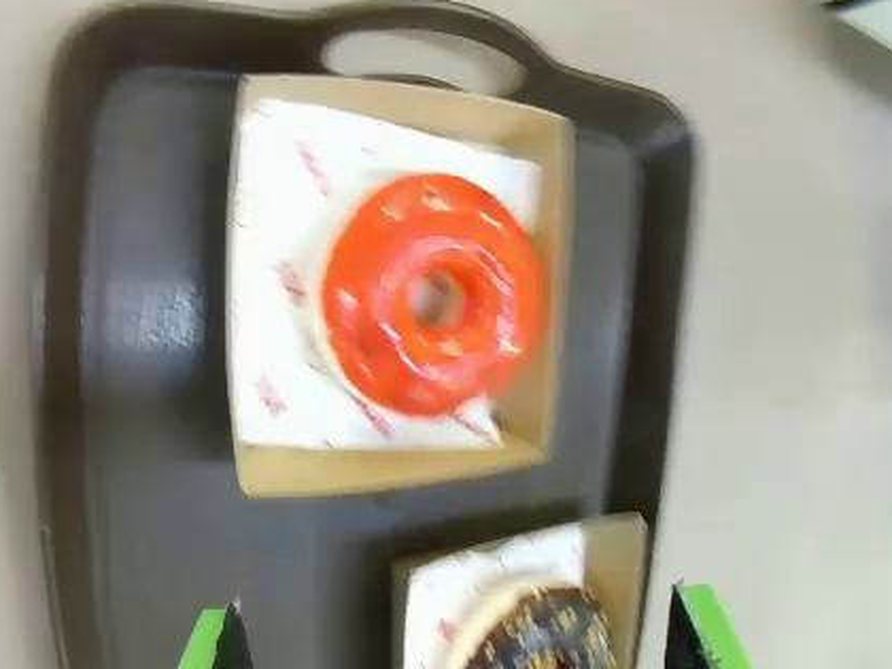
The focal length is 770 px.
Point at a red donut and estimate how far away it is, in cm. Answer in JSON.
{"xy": [432, 279], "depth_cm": 28.9}
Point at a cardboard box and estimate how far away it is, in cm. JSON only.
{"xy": [521, 130], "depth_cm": 30.1}
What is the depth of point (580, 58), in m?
0.342
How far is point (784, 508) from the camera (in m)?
0.485
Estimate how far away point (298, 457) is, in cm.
28.5
